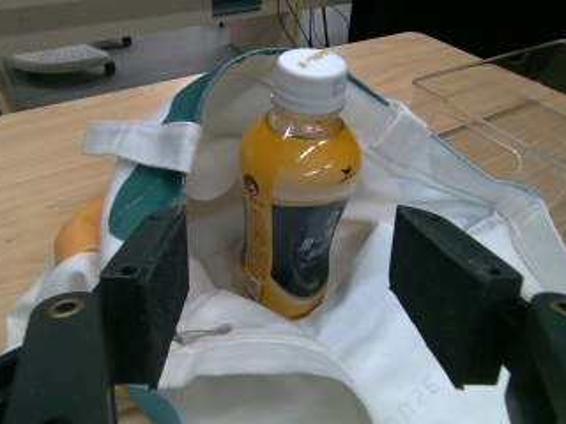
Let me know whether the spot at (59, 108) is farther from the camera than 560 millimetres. Nope
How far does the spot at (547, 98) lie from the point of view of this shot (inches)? About 20.2 inches from the camera.
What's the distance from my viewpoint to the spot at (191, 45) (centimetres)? It's roughly 209.2 centimetres from the lens.
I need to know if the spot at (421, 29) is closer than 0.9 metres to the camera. Nope
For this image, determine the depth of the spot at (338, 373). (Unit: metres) The camera is 0.170 metres from the spot at (338, 373).
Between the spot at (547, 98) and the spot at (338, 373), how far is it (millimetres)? I'd say 510 millimetres.
